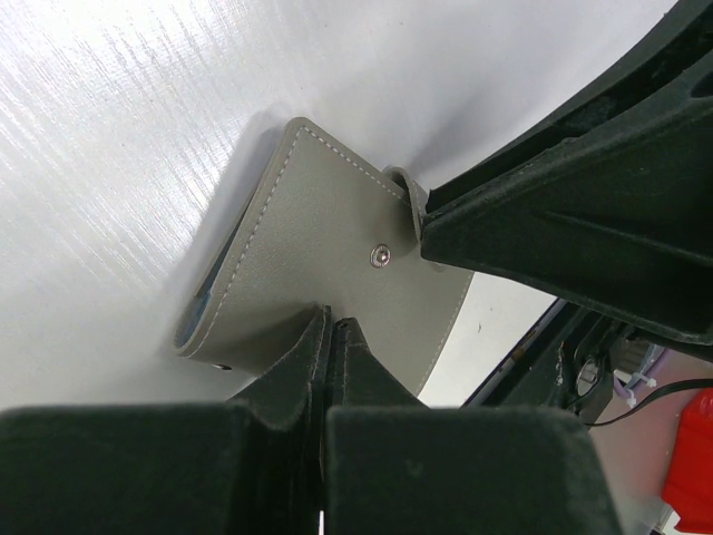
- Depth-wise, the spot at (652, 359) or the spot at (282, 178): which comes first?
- The spot at (282, 178) sits closer.
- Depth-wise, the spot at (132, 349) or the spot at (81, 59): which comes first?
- The spot at (81, 59) sits closer.
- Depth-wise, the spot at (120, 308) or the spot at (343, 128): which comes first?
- The spot at (120, 308) sits closer.
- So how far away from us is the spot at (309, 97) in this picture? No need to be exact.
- Around 6 inches.
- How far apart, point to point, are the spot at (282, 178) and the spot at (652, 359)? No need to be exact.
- They're about 17 inches apart.
